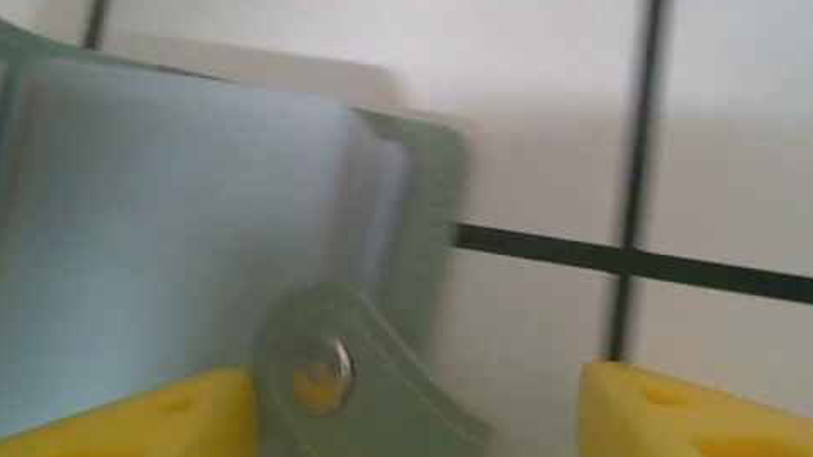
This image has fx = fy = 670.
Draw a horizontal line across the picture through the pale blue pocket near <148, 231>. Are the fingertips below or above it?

below

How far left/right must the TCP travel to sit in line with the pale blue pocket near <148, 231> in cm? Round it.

4 left

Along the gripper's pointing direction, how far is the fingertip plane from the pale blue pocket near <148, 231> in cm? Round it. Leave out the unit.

2

